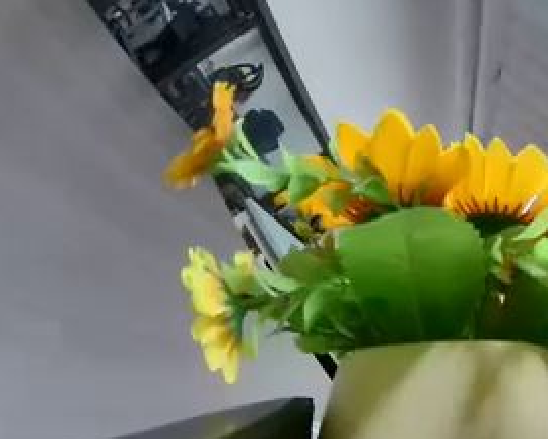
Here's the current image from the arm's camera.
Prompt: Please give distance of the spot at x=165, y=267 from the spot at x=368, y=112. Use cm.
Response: Somewhere around 248.0 cm.

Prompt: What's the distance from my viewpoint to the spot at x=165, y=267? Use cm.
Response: The depth is 46.1 cm.

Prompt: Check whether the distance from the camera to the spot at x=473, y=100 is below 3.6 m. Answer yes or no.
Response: yes

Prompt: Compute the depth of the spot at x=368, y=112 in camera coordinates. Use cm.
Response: I'd estimate 254.9 cm.

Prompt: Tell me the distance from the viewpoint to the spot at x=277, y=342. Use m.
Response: That's 0.569 m.

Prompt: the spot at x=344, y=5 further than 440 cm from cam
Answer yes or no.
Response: no

